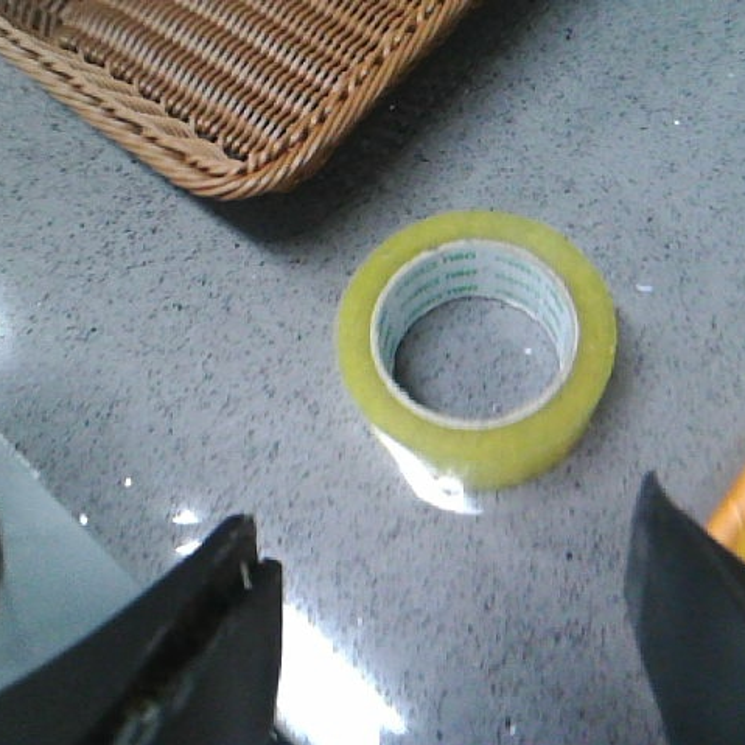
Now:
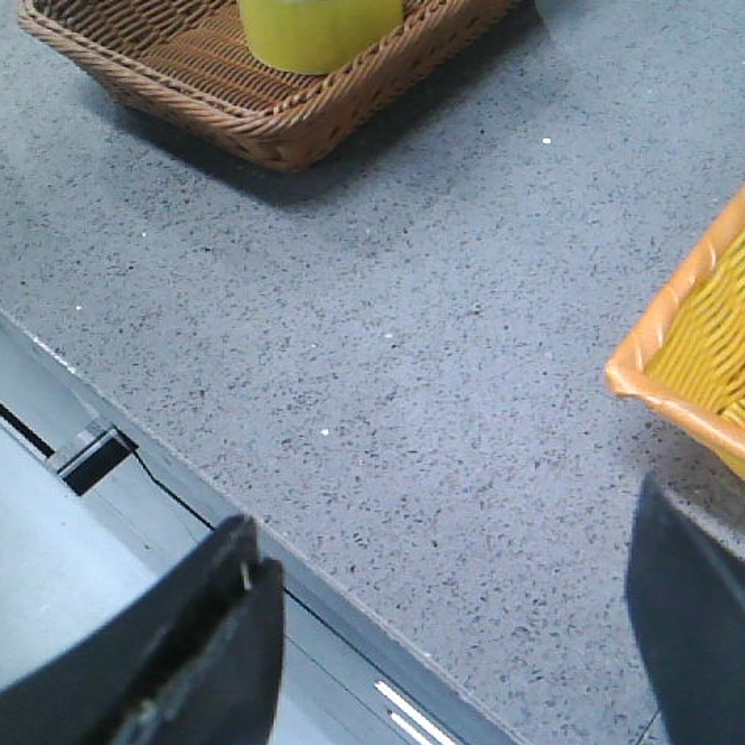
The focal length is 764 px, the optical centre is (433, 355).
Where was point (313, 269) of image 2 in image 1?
[305, 343]
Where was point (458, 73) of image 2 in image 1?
[485, 34]
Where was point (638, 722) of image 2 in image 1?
out of view
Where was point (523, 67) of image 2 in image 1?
[568, 26]
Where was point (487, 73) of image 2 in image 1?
[522, 35]
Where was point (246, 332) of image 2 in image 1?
[229, 432]
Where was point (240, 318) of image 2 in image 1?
[221, 411]
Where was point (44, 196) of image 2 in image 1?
out of view
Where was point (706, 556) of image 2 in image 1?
on the gripper
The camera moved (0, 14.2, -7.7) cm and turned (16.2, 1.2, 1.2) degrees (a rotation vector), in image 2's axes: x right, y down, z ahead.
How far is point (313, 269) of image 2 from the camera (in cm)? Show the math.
Same point in image 1: (305, 343)
Lens distortion: small
Corrected for the turn = (305, 343) rotated by (-16.2, -1.2, -1.2) degrees = (285, 567)
Disparity in y = 567 - 269 = 298 px
Pixels from centre = 567 - 355 = 212 px
Depth = (focal length × move down - pixels from centre × move ahead) / disparity = (764 × 14.2 - 212 × (-7.7)) / 298 = (10848.8 - (-1632.4)) / 298 = 12481.2 / 298 = 41.9 cm
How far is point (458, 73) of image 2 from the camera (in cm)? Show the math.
Same point in image 1: (485, 34)
Lens distortion: small
Corrected for the turn = (485, 34) rotated by (-16.2, -1.2, -1.2) degrees = (462, 266)
Disparity in y = 266 - 73 = 193 px
Pixels from centre = 266 - 355 = -89 px
Depth = (focal length × move down - pixels from centre × move ahead) / disparity = (764 × 14.2 - (-89) × (-7.7)) / 193 = (10848.8 - 685.3) / 193 = 10163.5 / 193 = 52.7 cm
